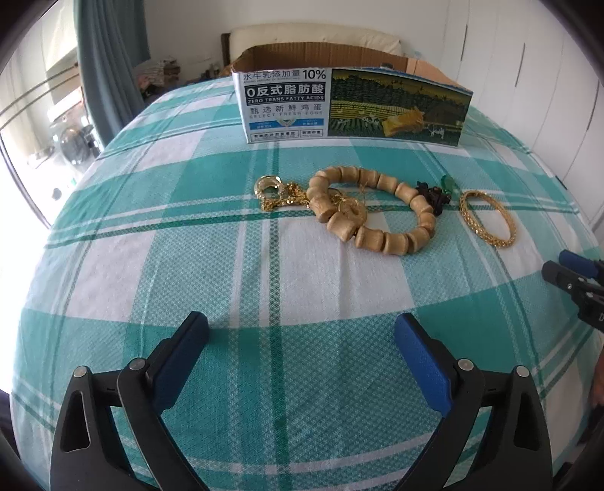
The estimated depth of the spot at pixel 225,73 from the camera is 1.483 m.
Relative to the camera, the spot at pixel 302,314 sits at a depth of 0.117 m.
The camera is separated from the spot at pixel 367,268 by 0.133 m.
